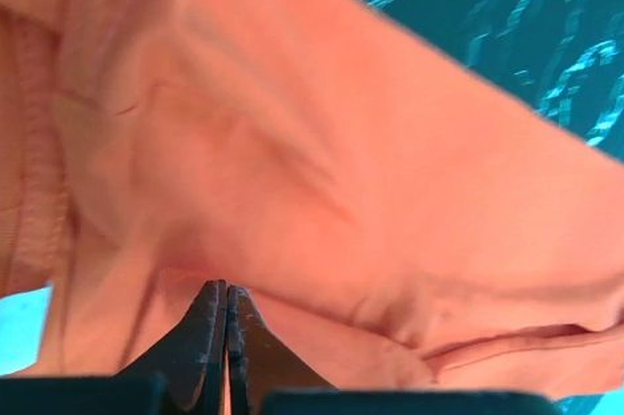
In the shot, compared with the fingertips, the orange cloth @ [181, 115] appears higher.
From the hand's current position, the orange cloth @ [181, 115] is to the left.
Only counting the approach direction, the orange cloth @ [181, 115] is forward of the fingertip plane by 0.03 meters.
